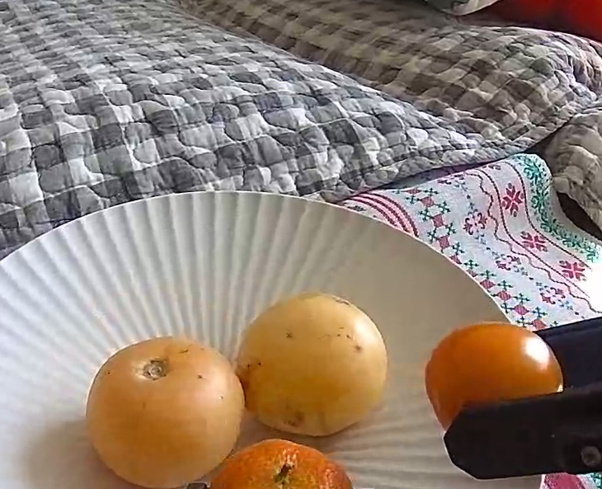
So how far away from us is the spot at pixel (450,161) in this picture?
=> around 33.7 cm
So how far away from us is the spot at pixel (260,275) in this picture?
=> around 25.5 cm
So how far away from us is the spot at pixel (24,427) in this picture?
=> around 18.4 cm
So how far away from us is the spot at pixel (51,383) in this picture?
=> around 20.3 cm
